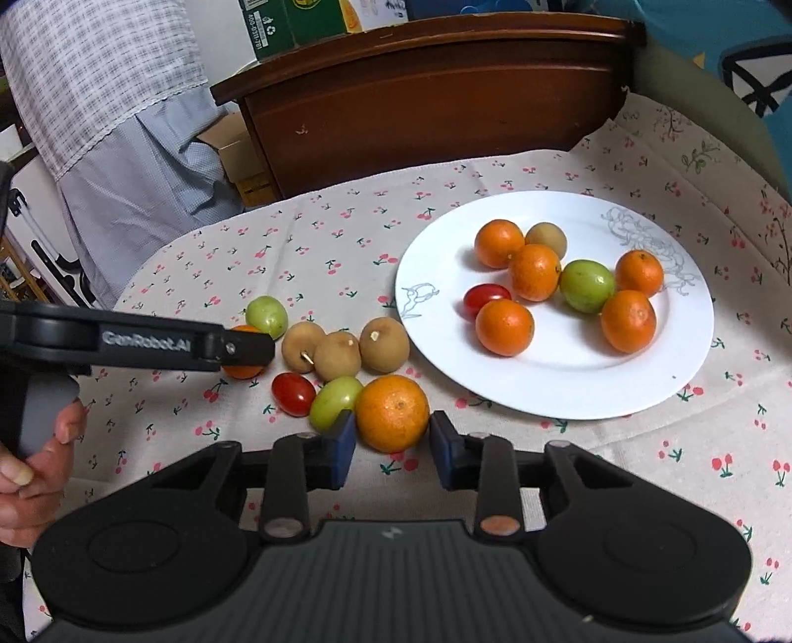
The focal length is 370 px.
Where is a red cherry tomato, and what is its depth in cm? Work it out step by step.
Location: (292, 391)
Edge pixels: (285, 412), (299, 375)
Size in pixels = √((299 − 285)² + (412 − 375)²) = 40 px
Real size ≈ 2.2 cm
Distance = focal length × real size ÷ size in pixels = 370 × 2.2 ÷ 40 = 20.4 cm
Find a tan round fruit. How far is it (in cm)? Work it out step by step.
Location: (383, 338)
Edge pixels: (359, 345), (409, 345)
Size in pixels = 409 − 359 = 50 px
Real size ≈ 2.6 cm
Distance = focal length × real size ÷ size in pixels = 370 × 2.6 ÷ 50 = 19.2 cm
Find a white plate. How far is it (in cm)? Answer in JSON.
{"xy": [568, 376], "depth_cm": 16.4}
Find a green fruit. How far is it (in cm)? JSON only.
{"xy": [587, 284], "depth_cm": 17.7}
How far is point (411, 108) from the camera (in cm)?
35.1
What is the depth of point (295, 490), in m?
0.069
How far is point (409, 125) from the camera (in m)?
0.368
